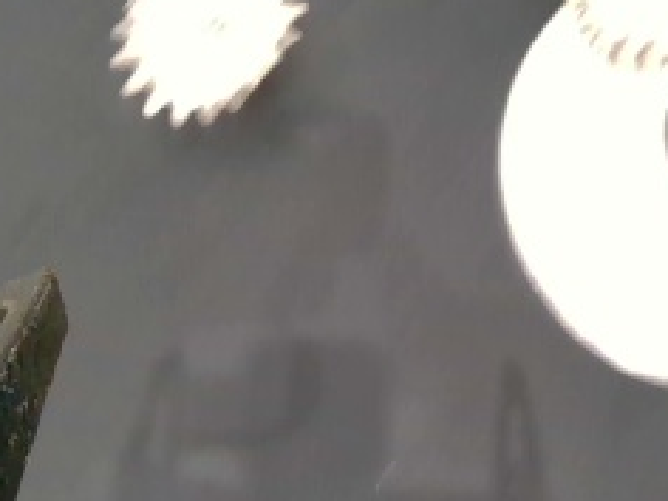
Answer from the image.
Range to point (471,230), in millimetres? 284 mm
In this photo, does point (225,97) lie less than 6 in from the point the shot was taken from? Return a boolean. False
